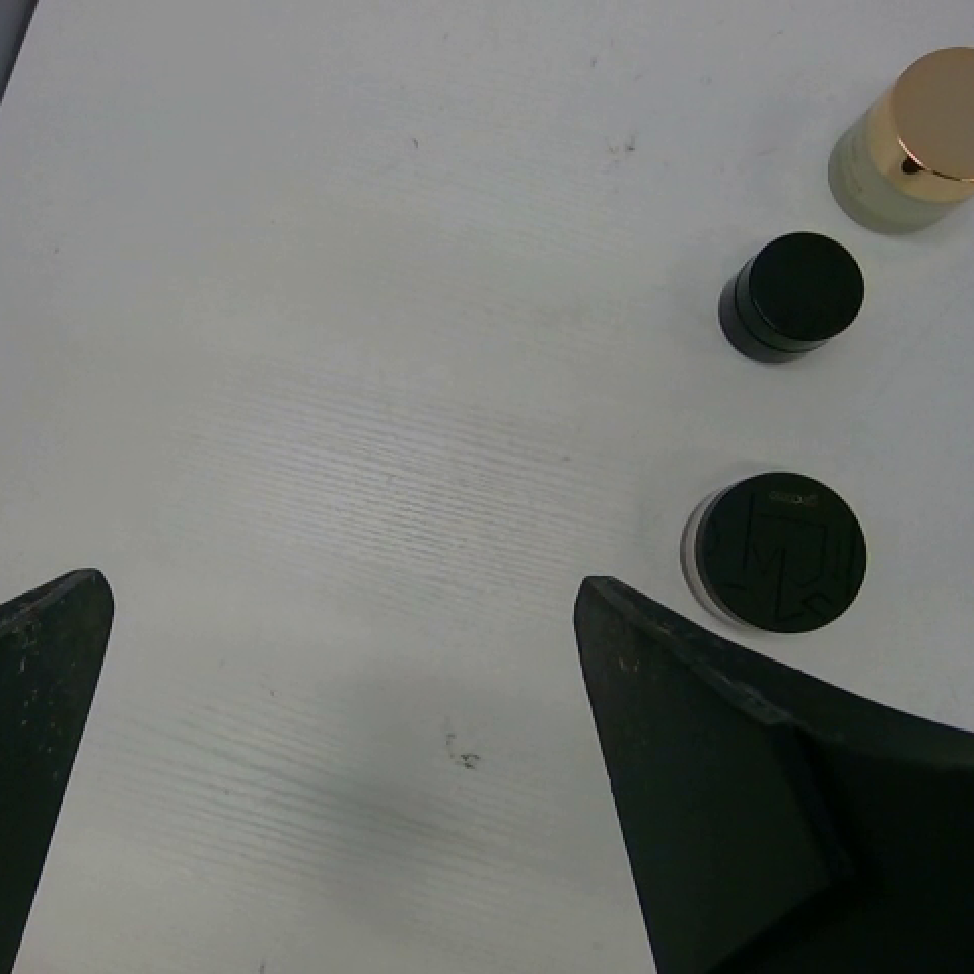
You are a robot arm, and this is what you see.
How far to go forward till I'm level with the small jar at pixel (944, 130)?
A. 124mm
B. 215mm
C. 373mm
B.
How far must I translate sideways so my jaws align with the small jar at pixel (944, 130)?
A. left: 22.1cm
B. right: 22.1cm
B.
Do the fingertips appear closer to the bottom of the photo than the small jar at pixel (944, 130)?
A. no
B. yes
B.
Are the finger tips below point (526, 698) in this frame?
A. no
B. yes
A.
